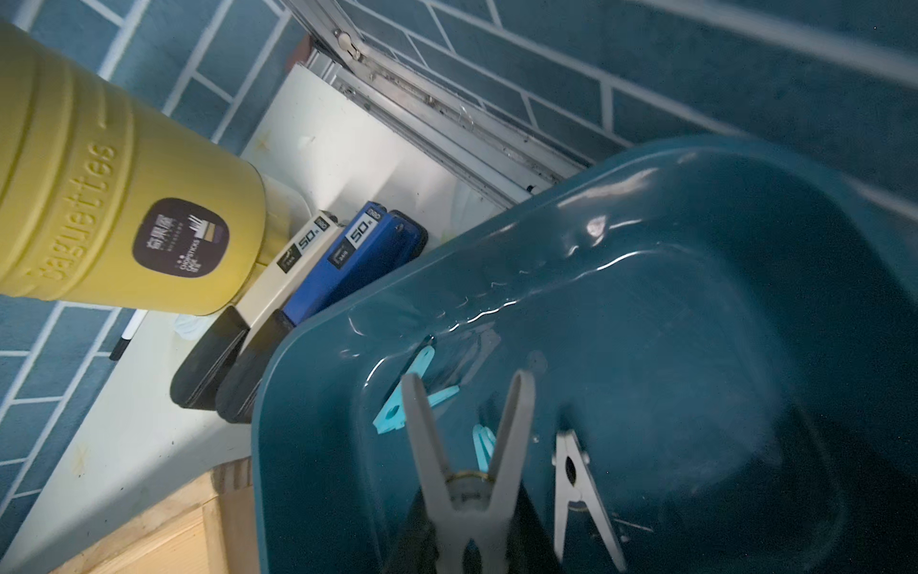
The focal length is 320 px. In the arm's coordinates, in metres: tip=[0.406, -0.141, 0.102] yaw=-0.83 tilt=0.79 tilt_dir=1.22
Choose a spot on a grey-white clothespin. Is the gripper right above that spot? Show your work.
Grey-white clothespin: pixel (466, 477)
Spot straight below the gripper: (465, 481)
Offset right in the picture ≈ 0.004 m
Offset up in the picture ≈ 0.003 m
Picture right, in the arm's axes = (cos(yaw), sin(yaw)) = (cos(-0.83), sin(-0.83)) = (0.675, -0.738)
Picture up, in the arm's axes = (-sin(yaw), cos(yaw)) = (0.738, 0.675)
Move = offset right × picture right + offset up × picture up = 0.004 × (0.675, -0.738) + 0.003 × (0.738, 0.675) = (0.005, -0.001) m
Goal = tip + move = (0.406, -0.141) + (0.005, -0.001) = (0.411, -0.142) m
Length of the move = √(0.005² + (-0.001)²) = 0.005 m
Lined up (within 0.02 m)? 0.005 < 0.02, so yes
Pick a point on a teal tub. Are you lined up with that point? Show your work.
Teal tub: pixel (646, 238)
Spot straight below the gripper: (465, 481)
Offset right in the picture ≈ 0.061 m
Offset up in the picture ≈ 0.089 m
Picture right, in the arm's axes = (cos(yaw), sin(yaw)) = (cos(-0.83), sin(-0.83)) = (0.675, -0.738)
Picture up, in the arm's axes = (-sin(yaw), cos(yaw)) = (0.738, 0.675)
Move = offset right × picture right + offset up × picture up = 0.061 × (0.675, -0.738) + 0.089 × (0.738, 0.675) = (0.107, 0.015) m
Goal = tip + move = (0.406, -0.141) + (0.107, 0.015) = (0.513, -0.126) m
Length of the move = √(0.107² + 0.015²) = 0.108 m
Lined up (within 0.02 m)? 0.108 ≥ 0.02, so no
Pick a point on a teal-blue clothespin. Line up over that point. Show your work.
Teal-blue clothespin: pixel (391, 417)
Spot straight below the gripper: (465, 481)
Offset right in the picture ≈ -0.082 m
Offset up in the picture ≈ 0.003 m
Picture right, in the arm's axes = (cos(yaw), sin(yaw)) = (cos(-0.83), sin(-0.83)) = (0.675, -0.738)
Picture up, in the arm's axes = (-sin(yaw), cos(yaw)) = (0.738, 0.675)
Move = offset right × picture right + offset up × picture up = -0.082 × (0.675, -0.738) + 0.003 × (0.738, 0.675) = (-0.053, 0.063) m
Goal = tip + move = (0.406, -0.141) + (-0.053, 0.063) = (0.353, -0.078) m
Length of the move = √((-0.053)² + 0.063²) = 0.082 m
Lined up before moving (within 0.02 m)? 0.082 ≥ 0.02, so no
